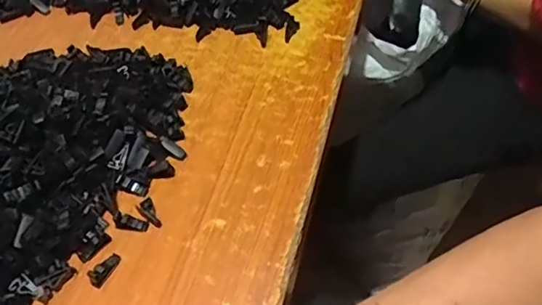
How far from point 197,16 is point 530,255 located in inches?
17.76

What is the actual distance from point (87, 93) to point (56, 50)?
0.135 m

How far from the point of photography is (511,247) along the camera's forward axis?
1.073 feet

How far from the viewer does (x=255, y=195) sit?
1.559 ft

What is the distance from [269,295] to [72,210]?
7.31 inches

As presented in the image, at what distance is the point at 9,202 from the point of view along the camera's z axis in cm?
44.5

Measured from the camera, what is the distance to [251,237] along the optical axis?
1.478ft

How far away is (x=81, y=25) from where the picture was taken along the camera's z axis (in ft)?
2.161

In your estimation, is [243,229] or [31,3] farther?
[31,3]

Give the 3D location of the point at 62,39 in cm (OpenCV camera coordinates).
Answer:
(-25.7, -13.9, 64.6)

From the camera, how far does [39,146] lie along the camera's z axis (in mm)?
465

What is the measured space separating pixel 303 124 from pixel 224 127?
8.0 cm

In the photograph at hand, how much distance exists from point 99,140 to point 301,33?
256mm

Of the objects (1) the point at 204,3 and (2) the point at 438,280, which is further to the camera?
(1) the point at 204,3

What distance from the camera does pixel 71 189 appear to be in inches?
18.63

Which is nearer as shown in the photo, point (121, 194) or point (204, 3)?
point (121, 194)

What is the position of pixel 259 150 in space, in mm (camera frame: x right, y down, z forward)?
(-12, -2, 507)

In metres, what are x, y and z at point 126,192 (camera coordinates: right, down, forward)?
(-0.136, 0.038, 0.492)

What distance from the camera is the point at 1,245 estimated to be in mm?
435

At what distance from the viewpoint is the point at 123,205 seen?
0.489 metres

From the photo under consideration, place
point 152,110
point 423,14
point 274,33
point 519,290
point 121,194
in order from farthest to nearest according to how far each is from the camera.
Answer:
point 423,14 → point 274,33 → point 152,110 → point 121,194 → point 519,290

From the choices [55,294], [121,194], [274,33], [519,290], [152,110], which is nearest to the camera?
[519,290]

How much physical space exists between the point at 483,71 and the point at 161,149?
0.431m
